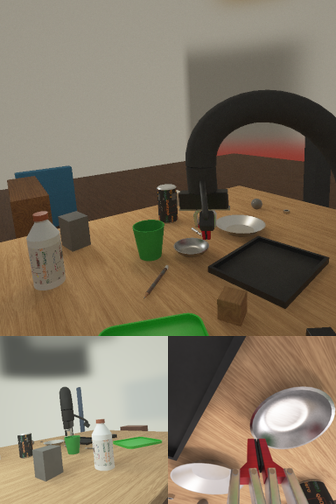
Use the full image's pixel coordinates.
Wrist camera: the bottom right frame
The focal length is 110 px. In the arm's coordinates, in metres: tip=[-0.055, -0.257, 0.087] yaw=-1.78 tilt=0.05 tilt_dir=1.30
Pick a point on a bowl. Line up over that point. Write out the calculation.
Bowl: pixel (292, 417)
Where the gripper would land: (254, 433)
Error right in the image ≈ 0.049 m
Error up in the image ≈ 0.015 m
Image right, in the arm's axes = (cos(yaw), sin(yaw)) = (cos(-1.78), sin(-1.78)) = (-0.208, -0.978)
Image up, in the arm's axes = (-sin(yaw), cos(yaw)) = (0.978, -0.208)
Move = error right × image right + error up × image up = 0.049 × (-0.208, -0.978) + 0.015 × (0.978, -0.208) = (0.004, -0.051) m
New position = tip + move = (-0.055, -0.257) + (0.004, -0.051) = (-0.051, -0.308) m
Length of the move = √(0.004² + (-0.051)²) = 0.051 m
Lined up before moving (within 0.02 m)? 0.051 ≥ 0.02, so no
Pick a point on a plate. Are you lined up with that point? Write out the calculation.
Plate: pixel (203, 476)
Where the gripper would land: (254, 433)
Error right in the image ≈ -0.102 m
Error up in the image ≈ -0.168 m
Image right, in the arm's axes = (cos(yaw), sin(yaw)) = (cos(-1.78), sin(-1.78)) = (-0.208, -0.978)
Image up, in the arm's axes = (-sin(yaw), cos(yaw)) = (0.978, -0.208)
Move = error right × image right + error up × image up = -0.102 × (-0.208, -0.978) + (-0.168) × (0.978, -0.208) = (-0.143, 0.135) m
New position = tip + move = (-0.055, -0.257) + (-0.143, 0.135) = (-0.198, -0.122) m
Length of the move = √((-0.143)² + 0.135²) = 0.197 m
Lined up (within 0.02 m)? 0.197 ≥ 0.02, so no
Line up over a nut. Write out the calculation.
Nut: pixel (170, 496)
Where the gripper would land: (254, 433)
Error right in the image ≈ -0.231 m
Error up in the image ≈ -0.306 m
Image right, in the arm's axes = (cos(yaw), sin(yaw)) = (cos(-1.78), sin(-1.78)) = (-0.208, -0.978)
Image up, in the arm's axes = (-sin(yaw), cos(yaw)) = (0.978, -0.208)
Move = error right × image right + error up × image up = -0.231 × (-0.208, -0.978) + (-0.306) × (0.978, -0.208) = (-0.251, 0.290) m
New position = tip + move = (-0.055, -0.257) + (-0.251, 0.290) = (-0.306, 0.033) m
Length of the move = √((-0.251)² + 0.290²) = 0.384 m
Lined up before moving (within 0.02 m)? 0.384 ≥ 0.02, so no
